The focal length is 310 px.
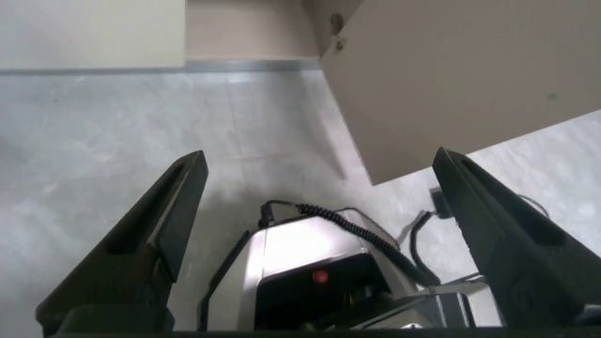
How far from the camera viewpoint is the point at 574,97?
39.8cm

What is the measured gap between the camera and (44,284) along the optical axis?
651 mm

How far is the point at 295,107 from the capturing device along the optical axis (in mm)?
951

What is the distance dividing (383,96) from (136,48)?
1.802ft

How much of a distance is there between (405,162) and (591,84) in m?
0.35

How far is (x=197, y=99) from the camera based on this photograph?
84.5 cm

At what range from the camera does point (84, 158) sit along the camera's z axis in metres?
0.72

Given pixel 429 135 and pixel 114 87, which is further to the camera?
pixel 114 87

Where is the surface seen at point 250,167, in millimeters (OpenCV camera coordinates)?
(-131, -15, 861)

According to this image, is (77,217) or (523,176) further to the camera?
(523,176)

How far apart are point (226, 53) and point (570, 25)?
25.77 inches

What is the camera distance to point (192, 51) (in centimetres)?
72.4

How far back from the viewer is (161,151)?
78.8 centimetres

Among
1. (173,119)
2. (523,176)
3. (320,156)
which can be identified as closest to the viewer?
(173,119)

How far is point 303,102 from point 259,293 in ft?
2.00

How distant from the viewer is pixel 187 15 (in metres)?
0.76

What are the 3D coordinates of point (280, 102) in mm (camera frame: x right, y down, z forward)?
(-50, -215, 936)
